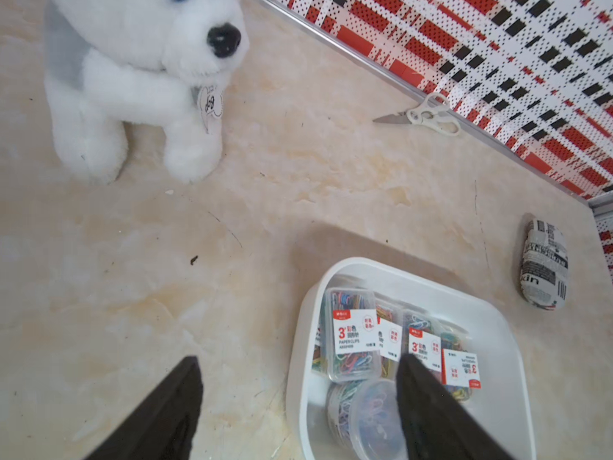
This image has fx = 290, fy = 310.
1. After going 250 millimeters forward, am I still short of the white storage box at <498, 405>?
nope
2. do i go right to grab the white storage box at <498, 405>?
yep
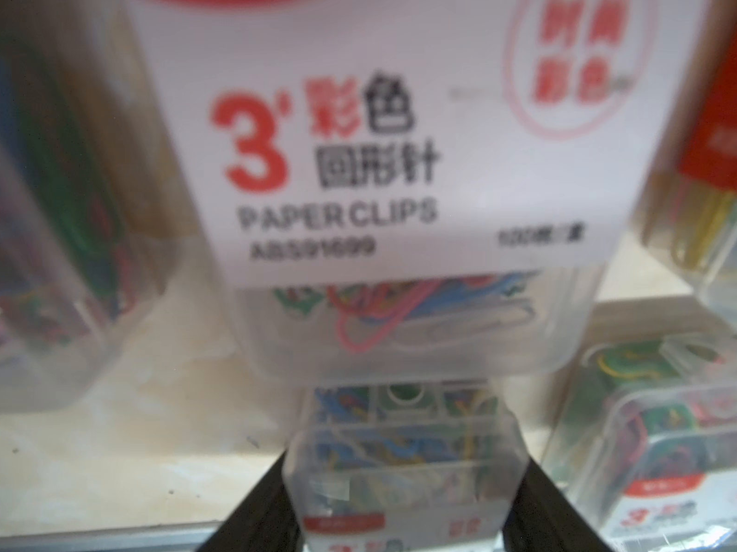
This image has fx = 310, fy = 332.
3. do i go right to grab the paper clip case at <697, 426>?
yep
